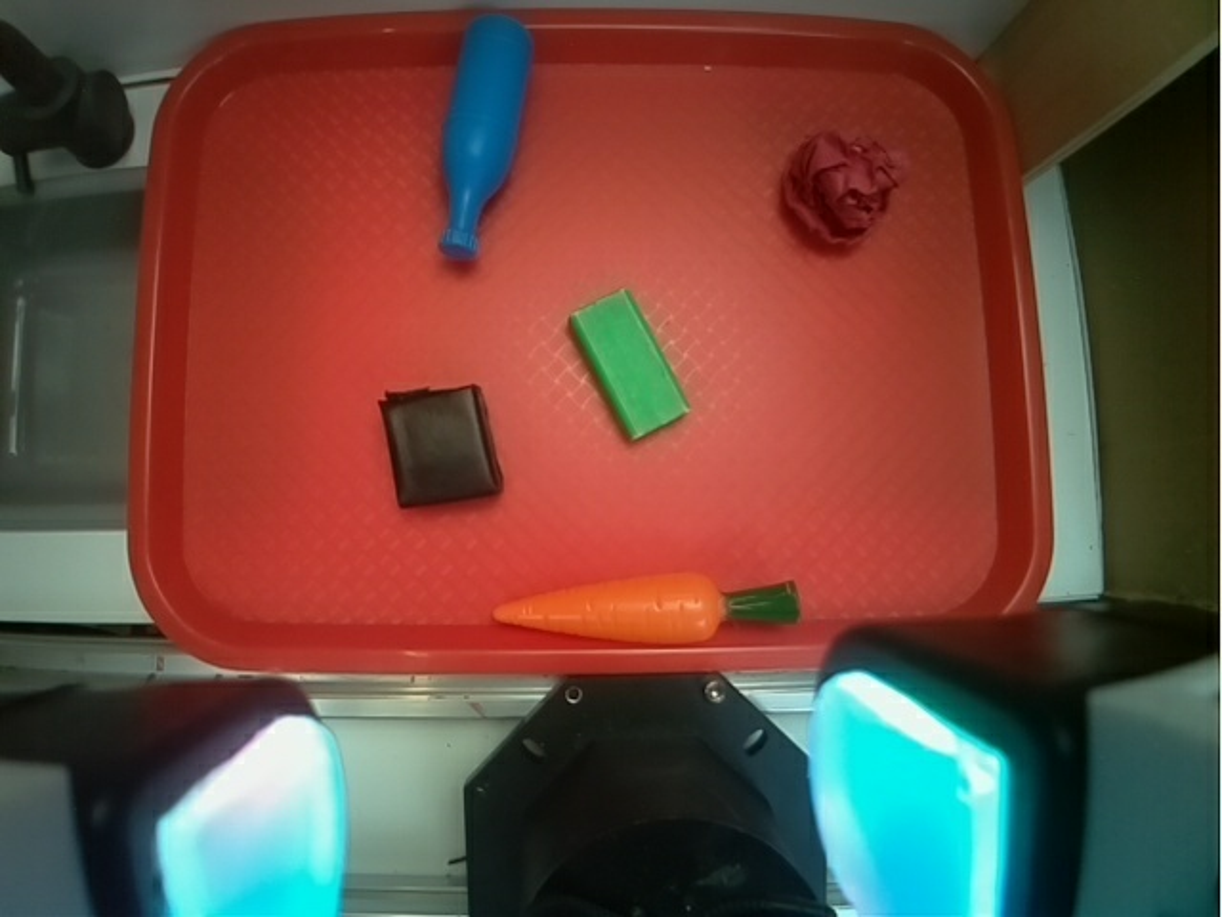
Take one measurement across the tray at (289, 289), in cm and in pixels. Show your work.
Physical size ~ 39.9 cm
Opposite edges: (138, 342), (1037, 342)
Size in pixels = 1037 - 138 = 899 px
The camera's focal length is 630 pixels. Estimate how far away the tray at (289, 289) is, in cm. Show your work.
Depth = focal length * physical size / size in pixels = 630 * 39.9 / 899 = 28.0 cm
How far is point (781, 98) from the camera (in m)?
0.30
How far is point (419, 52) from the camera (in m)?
0.28
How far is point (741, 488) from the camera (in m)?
0.28
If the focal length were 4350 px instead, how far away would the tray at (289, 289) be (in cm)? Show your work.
Depth = focal length * physical size / size in pixels = 4350 * 39.9 / 899 = 193.1 cm
